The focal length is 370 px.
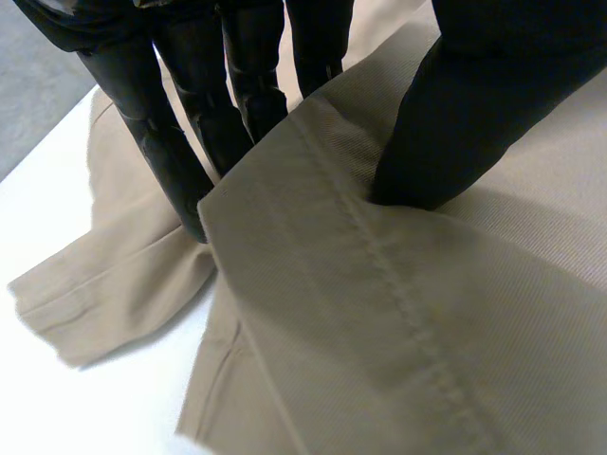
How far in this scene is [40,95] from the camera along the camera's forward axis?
55.3 centimetres

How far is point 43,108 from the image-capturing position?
1.839 ft

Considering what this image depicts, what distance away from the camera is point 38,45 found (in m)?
0.538

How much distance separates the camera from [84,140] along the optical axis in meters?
0.443

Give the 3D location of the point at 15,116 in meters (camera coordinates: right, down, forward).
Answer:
(-0.422, -0.168, 0.539)

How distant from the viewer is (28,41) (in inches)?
20.84

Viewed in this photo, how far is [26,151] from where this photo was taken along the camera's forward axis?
1.832 ft

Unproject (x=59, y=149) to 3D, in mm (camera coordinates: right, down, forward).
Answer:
(-319, -106, 480)

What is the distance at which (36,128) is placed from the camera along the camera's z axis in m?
0.561

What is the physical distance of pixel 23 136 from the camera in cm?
55.1

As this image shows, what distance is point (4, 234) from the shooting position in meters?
0.388
